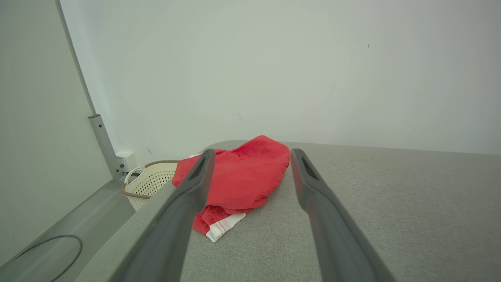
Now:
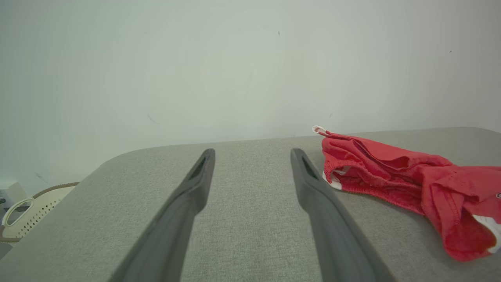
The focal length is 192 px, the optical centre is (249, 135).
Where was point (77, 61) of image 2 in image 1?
[193, 66]
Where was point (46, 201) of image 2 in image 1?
[152, 171]
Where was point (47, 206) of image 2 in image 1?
[152, 175]
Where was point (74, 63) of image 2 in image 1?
[191, 67]
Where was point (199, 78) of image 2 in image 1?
[287, 85]
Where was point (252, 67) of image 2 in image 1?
[338, 78]
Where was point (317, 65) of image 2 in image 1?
[409, 79]
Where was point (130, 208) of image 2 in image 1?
hidden
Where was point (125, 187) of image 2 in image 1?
hidden
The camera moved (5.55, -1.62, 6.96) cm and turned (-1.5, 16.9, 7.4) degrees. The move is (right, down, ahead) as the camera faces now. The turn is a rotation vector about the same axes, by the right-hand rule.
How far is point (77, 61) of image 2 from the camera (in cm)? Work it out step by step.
Same point in image 1: (193, 66)
Lens distortion: too large to triangulate
Depth ≈ 49.4 cm
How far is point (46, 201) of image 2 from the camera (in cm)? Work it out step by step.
Same point in image 1: (152, 171)
Lens distortion: too large to triangulate
Depth ≈ 59.4 cm
